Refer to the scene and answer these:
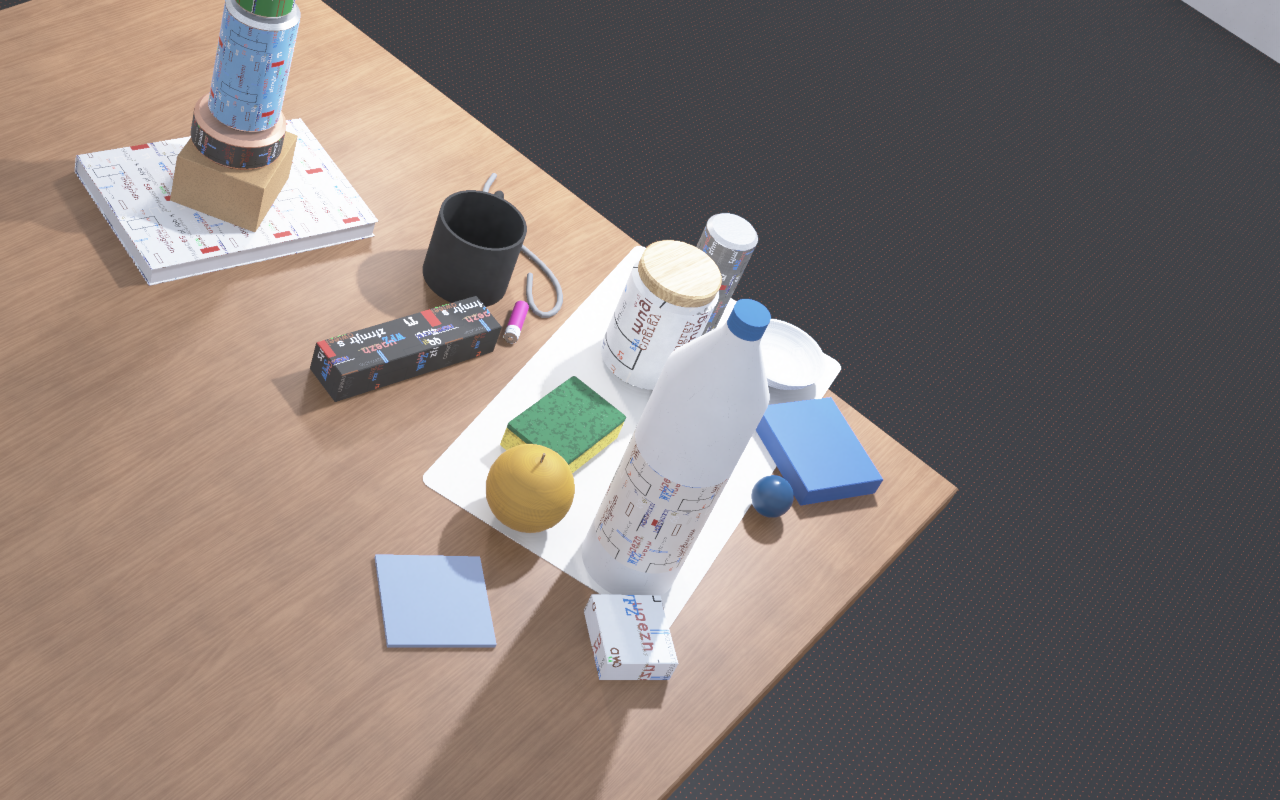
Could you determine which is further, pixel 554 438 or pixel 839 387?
pixel 839 387

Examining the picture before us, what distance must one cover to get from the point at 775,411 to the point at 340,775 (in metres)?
0.60

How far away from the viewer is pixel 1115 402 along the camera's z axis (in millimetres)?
3189

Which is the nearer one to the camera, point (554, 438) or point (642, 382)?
point (554, 438)

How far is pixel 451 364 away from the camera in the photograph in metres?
1.59

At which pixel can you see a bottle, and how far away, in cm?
[680,456], 133.2 cm

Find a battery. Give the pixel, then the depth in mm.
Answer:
(516, 322), 1635 mm

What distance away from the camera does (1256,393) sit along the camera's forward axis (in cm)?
335.6

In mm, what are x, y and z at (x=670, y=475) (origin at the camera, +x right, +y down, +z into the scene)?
(24, 61, 1348)

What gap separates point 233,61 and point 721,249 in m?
0.49

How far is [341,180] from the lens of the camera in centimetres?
168.9

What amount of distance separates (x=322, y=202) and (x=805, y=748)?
1152 mm

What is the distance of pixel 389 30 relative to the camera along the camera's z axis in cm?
328.0

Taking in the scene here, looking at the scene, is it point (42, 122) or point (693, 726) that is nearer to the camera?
point (693, 726)

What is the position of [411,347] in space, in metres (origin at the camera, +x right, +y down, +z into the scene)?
(-0.209, -0.048, 1.536)

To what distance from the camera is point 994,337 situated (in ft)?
10.53

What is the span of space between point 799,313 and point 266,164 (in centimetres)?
163.2

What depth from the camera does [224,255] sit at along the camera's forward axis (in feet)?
5.15

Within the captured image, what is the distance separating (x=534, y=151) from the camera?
315.9 centimetres
